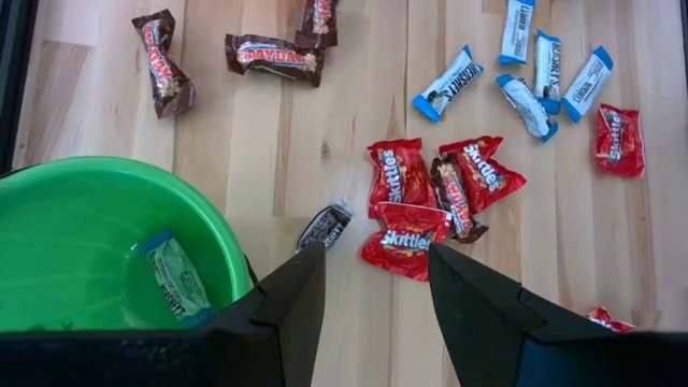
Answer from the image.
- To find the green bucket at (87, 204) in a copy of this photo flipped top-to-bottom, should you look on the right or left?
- Left
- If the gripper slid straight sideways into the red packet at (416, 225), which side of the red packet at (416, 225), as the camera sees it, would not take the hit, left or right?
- Right
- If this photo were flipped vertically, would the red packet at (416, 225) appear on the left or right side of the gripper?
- Right
